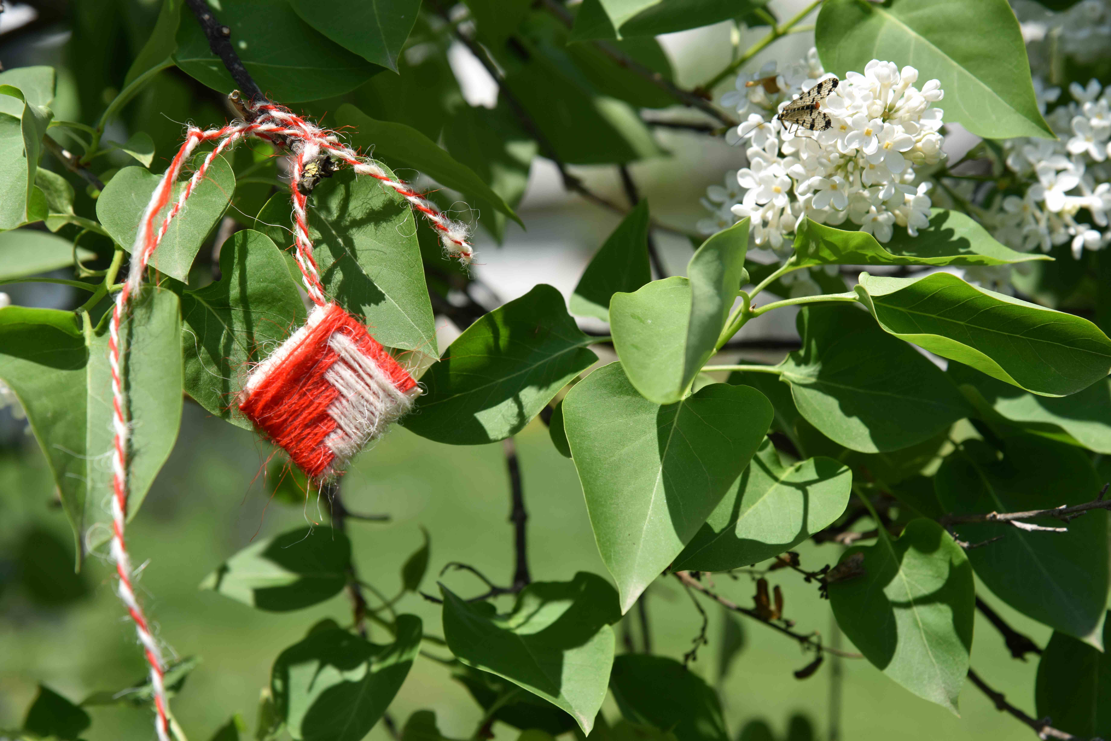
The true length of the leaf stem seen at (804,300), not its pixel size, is 27 mm.
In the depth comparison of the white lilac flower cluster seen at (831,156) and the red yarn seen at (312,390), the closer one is the red yarn.
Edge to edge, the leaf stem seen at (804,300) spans 2 mm.
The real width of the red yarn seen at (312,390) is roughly 34 mm.
